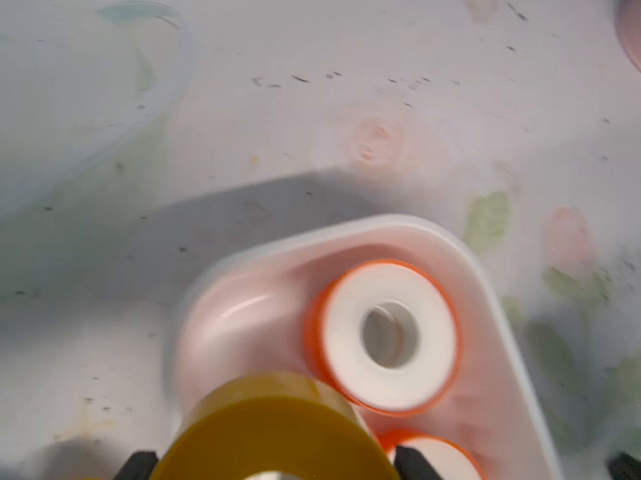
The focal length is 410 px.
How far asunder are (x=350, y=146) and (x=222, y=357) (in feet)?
0.503

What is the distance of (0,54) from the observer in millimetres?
230

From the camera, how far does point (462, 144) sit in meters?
0.304

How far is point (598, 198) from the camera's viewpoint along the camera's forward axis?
32.5 centimetres

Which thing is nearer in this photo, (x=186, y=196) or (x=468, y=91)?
(x=186, y=196)

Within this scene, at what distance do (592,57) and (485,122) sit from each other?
0.119 m

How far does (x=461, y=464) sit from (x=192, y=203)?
0.202m

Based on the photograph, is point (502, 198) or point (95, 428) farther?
point (502, 198)

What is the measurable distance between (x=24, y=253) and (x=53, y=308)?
0.034 m

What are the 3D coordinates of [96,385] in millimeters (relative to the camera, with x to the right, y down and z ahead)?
(-125, 75, 214)

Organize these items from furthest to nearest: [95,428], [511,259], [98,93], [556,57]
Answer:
[556,57] > [511,259] > [98,93] > [95,428]

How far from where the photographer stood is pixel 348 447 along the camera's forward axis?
82 millimetres

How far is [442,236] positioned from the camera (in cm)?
21.2

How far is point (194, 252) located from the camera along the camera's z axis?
0.241 meters

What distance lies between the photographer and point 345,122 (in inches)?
11.16

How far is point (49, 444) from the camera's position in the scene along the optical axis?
20.4cm

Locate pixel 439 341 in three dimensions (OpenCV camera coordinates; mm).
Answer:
(57, 47, 212)
